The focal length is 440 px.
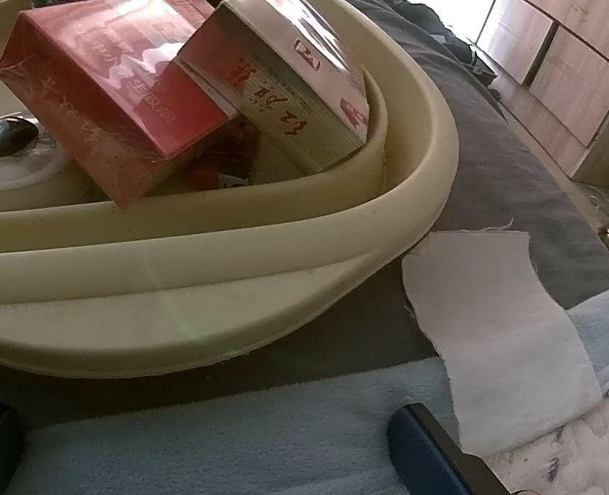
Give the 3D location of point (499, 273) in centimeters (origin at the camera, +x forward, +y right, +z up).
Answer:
(20.7, 9.7, -1.1)

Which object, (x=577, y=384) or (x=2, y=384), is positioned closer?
(x=2, y=384)

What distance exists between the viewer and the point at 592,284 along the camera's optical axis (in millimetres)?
224

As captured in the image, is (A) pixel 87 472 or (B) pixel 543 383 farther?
(B) pixel 543 383

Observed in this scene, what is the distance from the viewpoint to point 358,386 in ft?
0.491

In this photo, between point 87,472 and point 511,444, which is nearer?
point 87,472

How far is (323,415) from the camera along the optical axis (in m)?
0.138

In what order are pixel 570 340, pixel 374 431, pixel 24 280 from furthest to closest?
pixel 570 340
pixel 374 431
pixel 24 280

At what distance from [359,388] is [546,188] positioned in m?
0.219

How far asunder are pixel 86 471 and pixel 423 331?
0.431 ft

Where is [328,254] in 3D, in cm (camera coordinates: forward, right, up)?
(11.6, 0.6, -0.2)

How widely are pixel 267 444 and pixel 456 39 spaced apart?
87.32 inches

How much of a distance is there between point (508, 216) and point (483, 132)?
89 millimetres

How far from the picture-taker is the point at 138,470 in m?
0.109

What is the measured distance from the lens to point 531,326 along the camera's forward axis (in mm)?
188

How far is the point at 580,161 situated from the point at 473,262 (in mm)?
1851

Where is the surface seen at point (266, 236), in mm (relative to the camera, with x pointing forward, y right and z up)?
(110, -9, 3)

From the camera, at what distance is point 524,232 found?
0.775 feet

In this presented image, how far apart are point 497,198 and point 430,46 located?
23.2 cm

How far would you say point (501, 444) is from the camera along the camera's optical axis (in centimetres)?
14.6

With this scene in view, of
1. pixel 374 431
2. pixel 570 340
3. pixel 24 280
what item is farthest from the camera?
pixel 570 340

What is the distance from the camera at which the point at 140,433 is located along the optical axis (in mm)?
117

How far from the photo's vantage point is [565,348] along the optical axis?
7.15 inches
